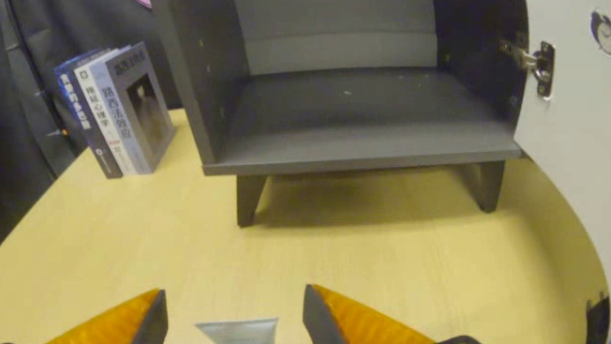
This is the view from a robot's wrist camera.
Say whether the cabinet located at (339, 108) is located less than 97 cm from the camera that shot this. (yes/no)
Yes

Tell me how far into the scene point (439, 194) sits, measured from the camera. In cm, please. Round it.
43 cm

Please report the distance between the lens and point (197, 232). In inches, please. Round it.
16 in

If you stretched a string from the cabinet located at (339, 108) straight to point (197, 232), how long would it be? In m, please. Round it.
0.28 m

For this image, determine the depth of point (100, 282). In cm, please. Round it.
32 cm

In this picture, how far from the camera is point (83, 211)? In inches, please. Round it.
18 in

